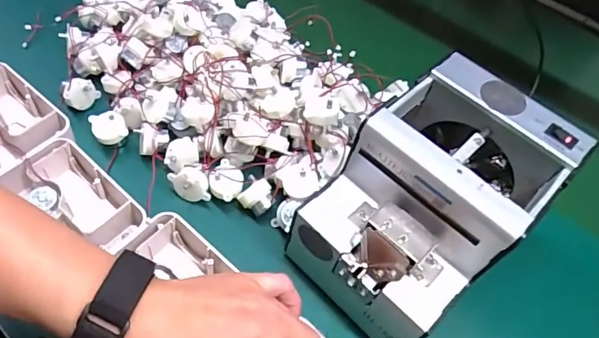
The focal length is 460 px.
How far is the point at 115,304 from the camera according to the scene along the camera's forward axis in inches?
9.61

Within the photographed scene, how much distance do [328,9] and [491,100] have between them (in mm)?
458

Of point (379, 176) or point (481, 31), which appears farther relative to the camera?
point (481, 31)

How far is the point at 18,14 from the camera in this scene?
23.06 inches

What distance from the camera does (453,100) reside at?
1.255 feet

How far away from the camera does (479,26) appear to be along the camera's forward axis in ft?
2.838

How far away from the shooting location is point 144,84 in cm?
49.3

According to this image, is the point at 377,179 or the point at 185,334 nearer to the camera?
the point at 185,334

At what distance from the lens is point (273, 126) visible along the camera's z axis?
1.479 feet

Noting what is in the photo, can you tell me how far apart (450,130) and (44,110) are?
383mm

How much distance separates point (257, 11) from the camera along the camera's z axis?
57.9 cm

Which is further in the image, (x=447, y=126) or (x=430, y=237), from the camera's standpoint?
(x=447, y=126)

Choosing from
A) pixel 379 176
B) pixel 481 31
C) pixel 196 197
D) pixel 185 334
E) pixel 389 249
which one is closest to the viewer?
pixel 185 334

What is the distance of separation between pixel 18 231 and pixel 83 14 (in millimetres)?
341

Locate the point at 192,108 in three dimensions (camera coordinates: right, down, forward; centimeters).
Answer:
(-10.7, -6.1, 45.3)

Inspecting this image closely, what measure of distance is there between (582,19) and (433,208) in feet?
1.934

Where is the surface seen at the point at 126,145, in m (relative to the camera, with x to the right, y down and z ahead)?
(-0.180, -0.024, 0.467)

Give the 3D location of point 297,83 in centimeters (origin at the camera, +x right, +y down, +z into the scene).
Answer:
(-0.3, -9.0, 49.1)

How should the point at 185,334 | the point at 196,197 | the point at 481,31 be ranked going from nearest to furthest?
the point at 185,334 < the point at 196,197 < the point at 481,31

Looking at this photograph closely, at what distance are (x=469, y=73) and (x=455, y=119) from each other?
38 millimetres

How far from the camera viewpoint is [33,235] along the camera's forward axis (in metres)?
0.263

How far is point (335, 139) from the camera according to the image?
1.435ft

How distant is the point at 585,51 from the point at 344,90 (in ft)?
1.776
